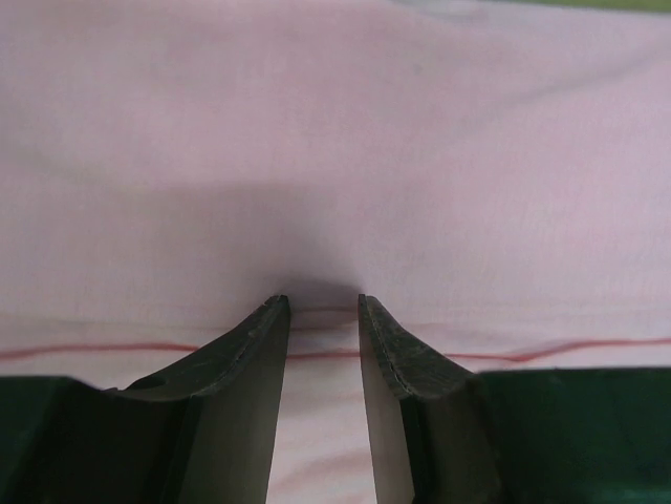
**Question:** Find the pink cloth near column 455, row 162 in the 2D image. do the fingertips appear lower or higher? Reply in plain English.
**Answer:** The fingertips are lower in the 2D image.

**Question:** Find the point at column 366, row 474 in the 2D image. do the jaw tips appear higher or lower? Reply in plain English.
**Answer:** In the 2D image, the jaw tips appear higher than the point at column 366, row 474.

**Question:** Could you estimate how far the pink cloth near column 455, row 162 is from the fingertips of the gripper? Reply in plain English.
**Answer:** That's about 0.069 m.

